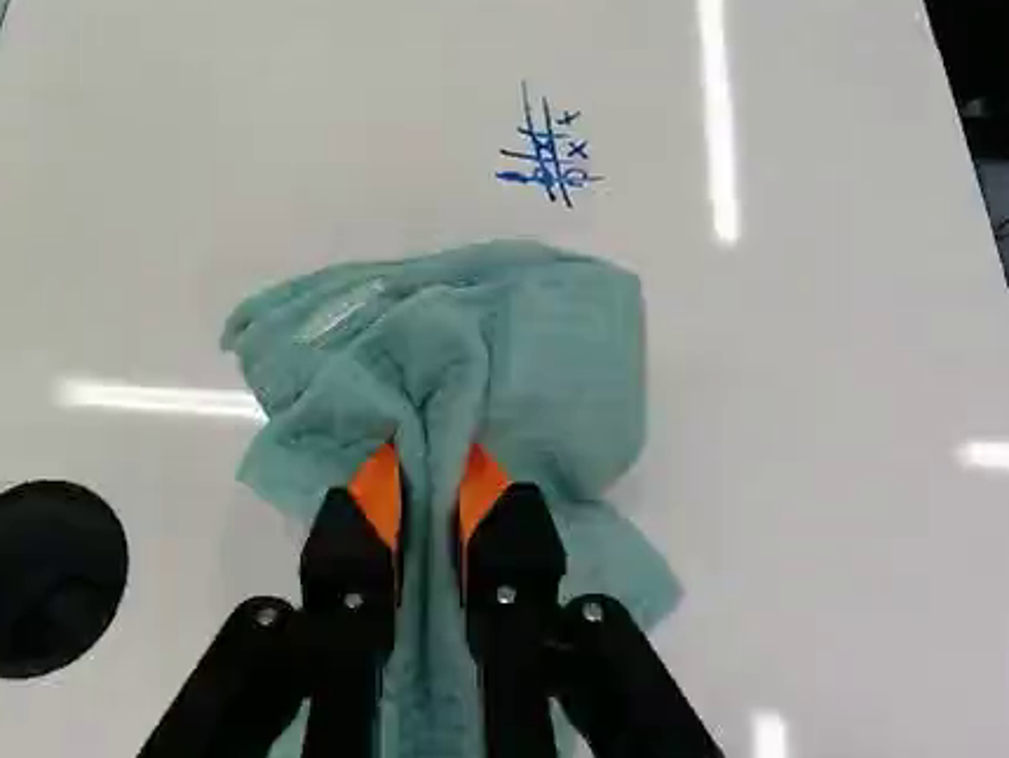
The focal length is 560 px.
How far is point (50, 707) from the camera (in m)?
0.255
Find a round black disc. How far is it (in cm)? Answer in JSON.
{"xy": [34, 576], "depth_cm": 26.9}
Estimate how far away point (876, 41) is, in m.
0.347
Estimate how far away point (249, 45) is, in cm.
35.3
